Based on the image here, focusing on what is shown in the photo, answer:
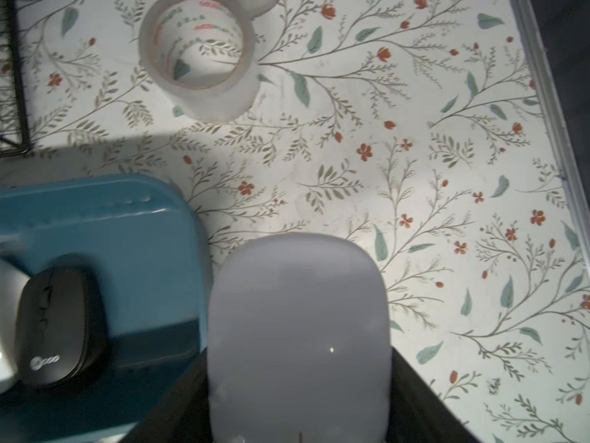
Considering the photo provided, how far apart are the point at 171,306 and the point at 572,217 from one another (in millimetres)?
427

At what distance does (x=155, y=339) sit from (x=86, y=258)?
0.10 meters

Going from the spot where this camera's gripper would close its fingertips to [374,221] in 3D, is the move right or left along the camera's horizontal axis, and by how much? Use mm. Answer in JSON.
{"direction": "right", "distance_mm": 79}

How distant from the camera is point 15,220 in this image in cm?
22.0

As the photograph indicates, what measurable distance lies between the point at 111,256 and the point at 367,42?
331 millimetres

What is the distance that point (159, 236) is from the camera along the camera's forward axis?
24.1 cm

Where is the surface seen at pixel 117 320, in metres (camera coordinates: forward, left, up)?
(0.235, 0.162, -0.085)

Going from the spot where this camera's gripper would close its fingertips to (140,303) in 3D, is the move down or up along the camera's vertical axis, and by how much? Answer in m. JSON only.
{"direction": "down", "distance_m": 0.022}

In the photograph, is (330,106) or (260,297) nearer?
(260,297)

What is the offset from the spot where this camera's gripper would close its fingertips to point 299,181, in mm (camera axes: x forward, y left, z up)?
(158, -1, 88)

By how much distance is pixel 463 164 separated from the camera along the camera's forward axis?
0.26 m

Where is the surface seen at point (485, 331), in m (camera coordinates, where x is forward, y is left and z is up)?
(0.249, -0.196, -0.105)

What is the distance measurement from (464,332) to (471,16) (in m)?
0.33

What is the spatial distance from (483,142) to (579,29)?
185mm

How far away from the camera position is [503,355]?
24.8 centimetres

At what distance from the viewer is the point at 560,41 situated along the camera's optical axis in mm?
298

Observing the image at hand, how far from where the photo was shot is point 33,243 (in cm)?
23.8

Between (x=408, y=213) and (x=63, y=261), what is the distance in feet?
1.10

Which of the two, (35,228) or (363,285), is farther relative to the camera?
(35,228)

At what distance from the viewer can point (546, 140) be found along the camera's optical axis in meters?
0.27

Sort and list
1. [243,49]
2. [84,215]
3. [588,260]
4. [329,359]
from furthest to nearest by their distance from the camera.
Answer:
[588,260] > [84,215] > [243,49] > [329,359]

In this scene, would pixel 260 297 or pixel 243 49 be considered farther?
pixel 243 49

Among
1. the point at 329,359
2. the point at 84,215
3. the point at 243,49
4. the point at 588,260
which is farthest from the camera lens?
the point at 588,260

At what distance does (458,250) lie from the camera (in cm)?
25.4

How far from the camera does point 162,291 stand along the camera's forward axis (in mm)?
237

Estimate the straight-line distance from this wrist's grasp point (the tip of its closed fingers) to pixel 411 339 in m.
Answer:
0.20

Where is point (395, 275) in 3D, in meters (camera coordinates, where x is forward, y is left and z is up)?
(0.251, -0.103, -0.051)
